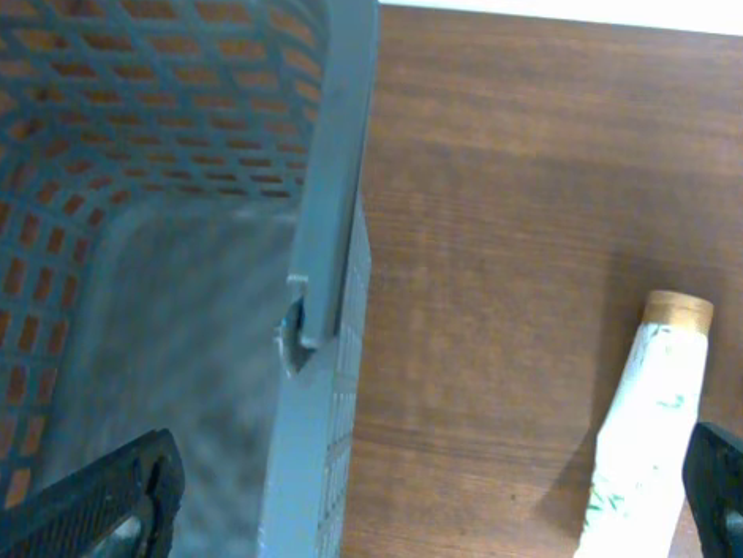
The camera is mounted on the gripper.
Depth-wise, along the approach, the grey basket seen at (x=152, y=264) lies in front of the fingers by 30.6 centimetres.
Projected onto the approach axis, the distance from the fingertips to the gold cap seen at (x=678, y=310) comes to 26.5 centimetres.
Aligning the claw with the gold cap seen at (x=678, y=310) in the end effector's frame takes 18.3 centimetres right and 12.2 centimetres down.
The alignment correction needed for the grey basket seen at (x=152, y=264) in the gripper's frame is 23.2 centimetres left and 10.4 centimetres down.
